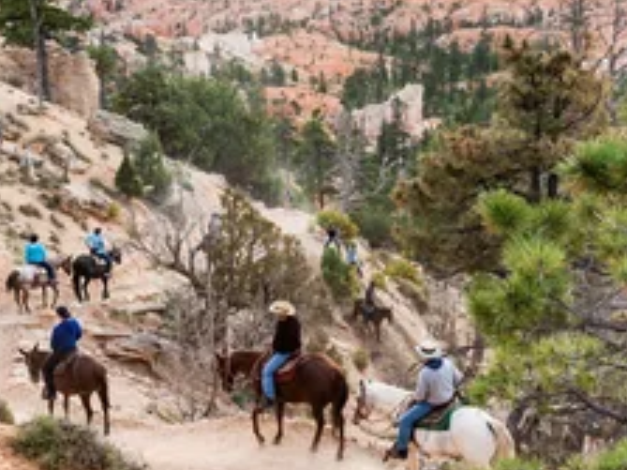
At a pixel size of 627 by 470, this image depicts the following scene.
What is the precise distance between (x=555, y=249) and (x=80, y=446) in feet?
21.9

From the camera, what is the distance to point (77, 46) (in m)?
53.2

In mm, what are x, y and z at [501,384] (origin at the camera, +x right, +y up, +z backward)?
(1417, -1110, -7927)

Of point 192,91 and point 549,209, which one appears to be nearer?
point 549,209

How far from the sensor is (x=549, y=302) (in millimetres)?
7764

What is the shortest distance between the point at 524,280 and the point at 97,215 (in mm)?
24526

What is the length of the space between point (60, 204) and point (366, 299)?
32.1ft

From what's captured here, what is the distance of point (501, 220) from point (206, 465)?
8.00 metres

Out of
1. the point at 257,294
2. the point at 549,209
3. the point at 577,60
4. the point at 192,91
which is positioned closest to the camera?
the point at 549,209

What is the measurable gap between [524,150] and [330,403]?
6.49 meters

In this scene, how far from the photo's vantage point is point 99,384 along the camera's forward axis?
14.8 metres

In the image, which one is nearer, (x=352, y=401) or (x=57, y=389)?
(x=57, y=389)

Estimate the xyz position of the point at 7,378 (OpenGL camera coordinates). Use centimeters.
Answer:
(-544, -253, -1916)

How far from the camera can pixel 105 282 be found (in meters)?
24.2

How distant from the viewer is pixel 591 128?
18.6 meters

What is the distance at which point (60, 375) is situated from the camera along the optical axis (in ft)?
48.4

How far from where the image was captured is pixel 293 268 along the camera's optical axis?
2437 cm

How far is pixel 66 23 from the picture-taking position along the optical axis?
39834 mm

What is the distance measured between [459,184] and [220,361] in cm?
566

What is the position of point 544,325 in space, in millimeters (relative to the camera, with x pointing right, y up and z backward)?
(1836, -709, -8355)

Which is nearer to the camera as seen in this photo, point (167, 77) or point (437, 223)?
point (437, 223)

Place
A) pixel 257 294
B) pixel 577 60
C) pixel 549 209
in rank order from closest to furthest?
pixel 549 209, pixel 577 60, pixel 257 294

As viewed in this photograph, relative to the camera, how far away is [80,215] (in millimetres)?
30464
